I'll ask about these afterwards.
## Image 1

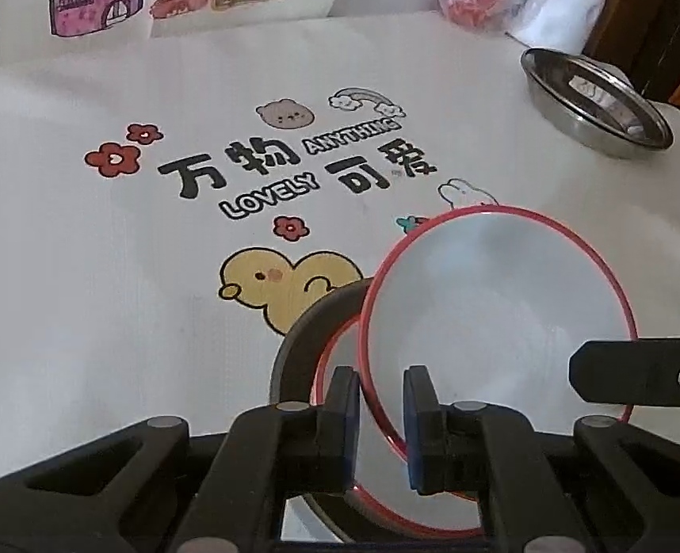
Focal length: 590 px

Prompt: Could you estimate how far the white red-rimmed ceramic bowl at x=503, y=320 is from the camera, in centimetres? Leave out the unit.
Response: 18.0

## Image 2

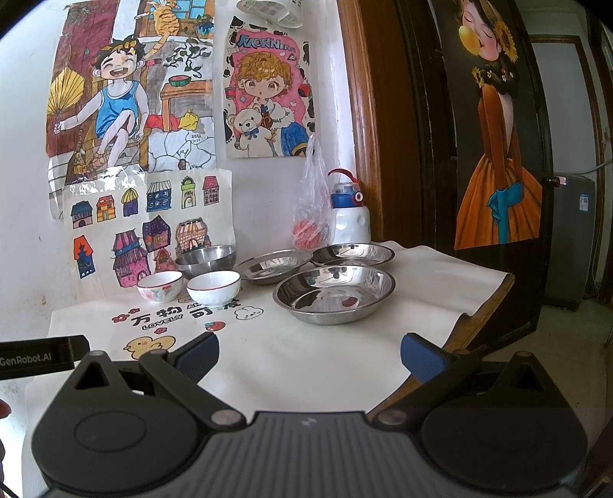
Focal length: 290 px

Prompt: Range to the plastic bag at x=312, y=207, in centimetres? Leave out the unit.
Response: 63.1

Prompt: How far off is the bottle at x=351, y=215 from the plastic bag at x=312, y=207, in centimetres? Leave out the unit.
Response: 9.2

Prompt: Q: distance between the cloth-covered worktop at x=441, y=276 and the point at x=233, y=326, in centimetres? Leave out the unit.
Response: 34.7

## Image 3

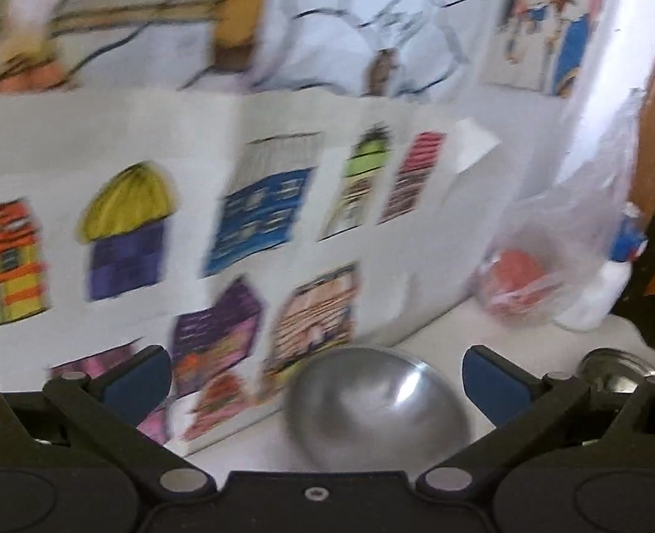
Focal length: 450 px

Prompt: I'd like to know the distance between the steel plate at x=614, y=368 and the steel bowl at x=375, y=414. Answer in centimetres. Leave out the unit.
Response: 28.0

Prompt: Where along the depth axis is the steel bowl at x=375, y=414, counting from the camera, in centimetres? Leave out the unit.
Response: 29.7

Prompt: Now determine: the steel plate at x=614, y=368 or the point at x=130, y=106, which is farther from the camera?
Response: steel plate at x=614, y=368

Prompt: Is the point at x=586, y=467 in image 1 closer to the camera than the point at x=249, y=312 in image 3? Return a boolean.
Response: True

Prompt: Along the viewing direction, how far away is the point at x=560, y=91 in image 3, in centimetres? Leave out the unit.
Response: 38.4

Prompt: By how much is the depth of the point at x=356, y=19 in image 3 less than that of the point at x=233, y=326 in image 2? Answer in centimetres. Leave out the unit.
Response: 17.9

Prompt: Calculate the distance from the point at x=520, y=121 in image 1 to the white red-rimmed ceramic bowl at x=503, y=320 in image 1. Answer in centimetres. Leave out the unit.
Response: 34.5

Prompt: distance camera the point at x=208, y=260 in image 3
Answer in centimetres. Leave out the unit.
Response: 18.7

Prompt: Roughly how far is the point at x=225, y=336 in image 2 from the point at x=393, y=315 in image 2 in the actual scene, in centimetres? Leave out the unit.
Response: 21.1

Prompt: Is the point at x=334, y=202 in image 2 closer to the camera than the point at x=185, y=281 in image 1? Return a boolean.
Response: False

